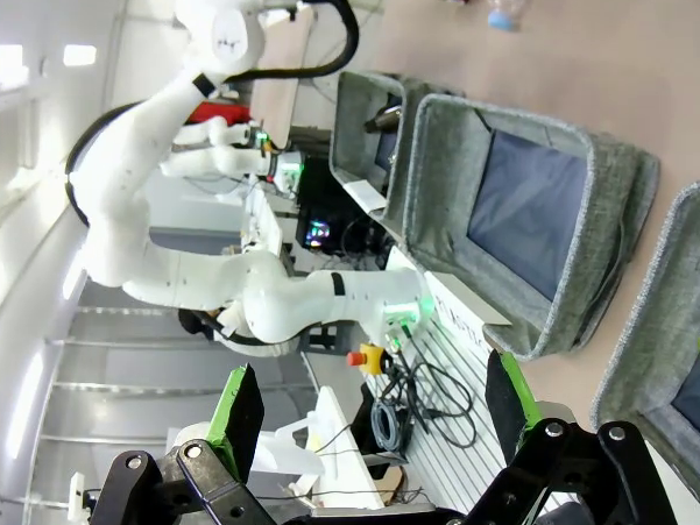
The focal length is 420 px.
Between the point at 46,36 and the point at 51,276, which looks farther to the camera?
the point at 51,276

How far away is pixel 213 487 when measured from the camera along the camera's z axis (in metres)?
0.09

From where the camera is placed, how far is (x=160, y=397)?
3.32 m

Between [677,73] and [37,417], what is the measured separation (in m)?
3.68

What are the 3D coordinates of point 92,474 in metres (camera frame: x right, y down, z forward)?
(-1.834, 1.486, 2.350)

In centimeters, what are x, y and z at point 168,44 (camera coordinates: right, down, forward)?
(-233.2, -279.4, 460.5)

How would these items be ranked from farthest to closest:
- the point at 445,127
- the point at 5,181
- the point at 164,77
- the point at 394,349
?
the point at 164,77 > the point at 5,181 > the point at 394,349 > the point at 445,127

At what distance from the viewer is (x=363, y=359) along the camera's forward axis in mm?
1088

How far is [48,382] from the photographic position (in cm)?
276.3

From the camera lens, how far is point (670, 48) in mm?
281

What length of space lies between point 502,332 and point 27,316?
140.37 inches

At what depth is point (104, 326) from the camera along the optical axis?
3.68m

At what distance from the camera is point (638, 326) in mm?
264

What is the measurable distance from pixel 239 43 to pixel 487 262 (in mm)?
448

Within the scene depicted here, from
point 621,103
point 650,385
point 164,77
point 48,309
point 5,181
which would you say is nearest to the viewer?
point 650,385

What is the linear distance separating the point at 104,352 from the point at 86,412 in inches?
29.72

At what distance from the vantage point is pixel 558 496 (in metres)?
0.54

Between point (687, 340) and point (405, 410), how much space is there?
2.488 ft

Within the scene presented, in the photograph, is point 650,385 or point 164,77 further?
point 164,77

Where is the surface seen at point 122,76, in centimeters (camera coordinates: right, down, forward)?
(-290.4, -238.7, 452.6)

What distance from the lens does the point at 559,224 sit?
0.43 m

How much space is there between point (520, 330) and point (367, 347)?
0.70 m

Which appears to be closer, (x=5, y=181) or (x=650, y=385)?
(x=650, y=385)
